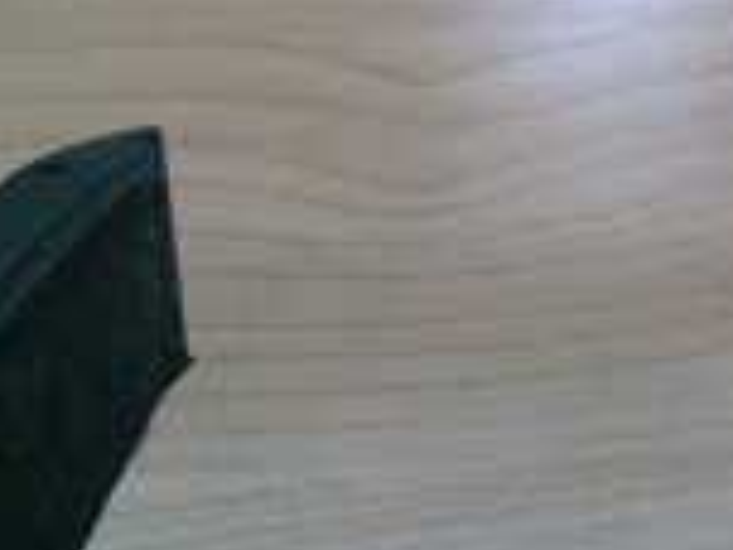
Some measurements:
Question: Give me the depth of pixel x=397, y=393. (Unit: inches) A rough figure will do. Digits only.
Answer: 6

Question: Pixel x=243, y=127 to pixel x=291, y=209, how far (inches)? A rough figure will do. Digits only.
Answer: 1

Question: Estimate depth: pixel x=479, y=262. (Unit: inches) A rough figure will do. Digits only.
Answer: 7

